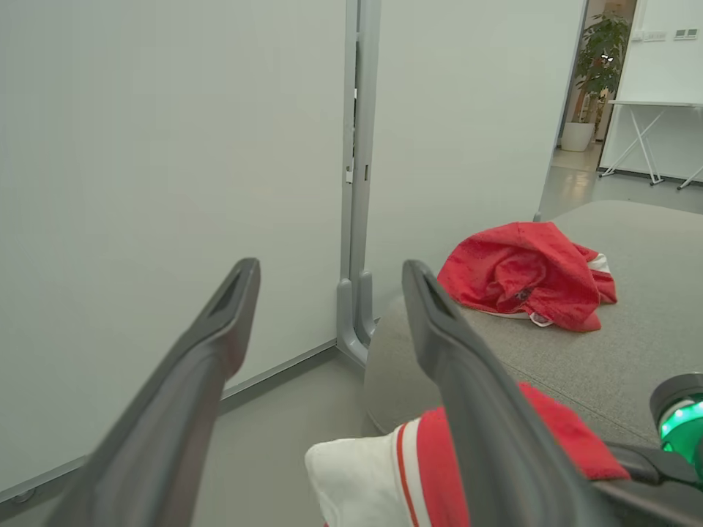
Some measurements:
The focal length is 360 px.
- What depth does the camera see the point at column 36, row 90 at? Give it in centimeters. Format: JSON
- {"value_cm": 36.2}
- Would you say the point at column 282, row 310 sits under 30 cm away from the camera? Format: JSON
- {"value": false}
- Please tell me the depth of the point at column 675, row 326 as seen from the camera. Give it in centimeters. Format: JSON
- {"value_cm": 48.1}
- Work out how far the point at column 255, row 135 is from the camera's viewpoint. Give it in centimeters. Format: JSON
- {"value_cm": 57.5}
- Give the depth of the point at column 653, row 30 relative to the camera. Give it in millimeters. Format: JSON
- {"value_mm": 2970}
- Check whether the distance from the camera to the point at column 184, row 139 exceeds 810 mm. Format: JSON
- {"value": false}
